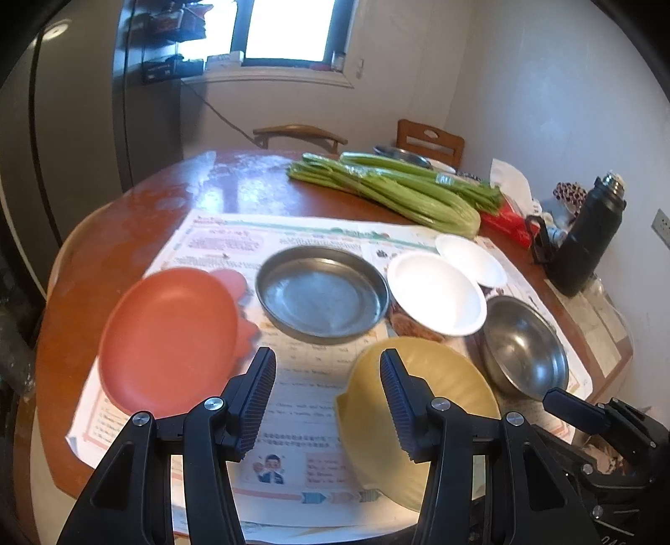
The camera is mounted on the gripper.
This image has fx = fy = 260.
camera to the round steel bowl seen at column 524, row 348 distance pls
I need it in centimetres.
26.1 centimeters.

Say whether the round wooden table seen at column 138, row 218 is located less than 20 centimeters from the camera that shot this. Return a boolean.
False

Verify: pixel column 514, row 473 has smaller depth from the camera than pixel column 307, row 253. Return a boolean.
True

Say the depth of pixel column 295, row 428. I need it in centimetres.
17.5 centimeters.

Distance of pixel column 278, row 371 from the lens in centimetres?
20.8 centimeters.

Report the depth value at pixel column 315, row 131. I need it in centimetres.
117.8 centimeters.

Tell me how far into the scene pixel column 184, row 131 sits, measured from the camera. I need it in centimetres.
105.7 centimeters.

